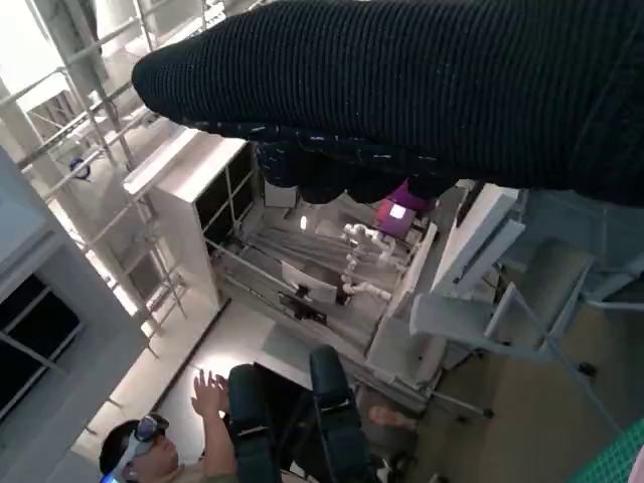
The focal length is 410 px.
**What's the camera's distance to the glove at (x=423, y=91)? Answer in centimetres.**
6.6 cm

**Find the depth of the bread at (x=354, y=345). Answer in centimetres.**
I can't spot any bread.

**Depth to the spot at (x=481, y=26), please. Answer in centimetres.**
6.1 cm

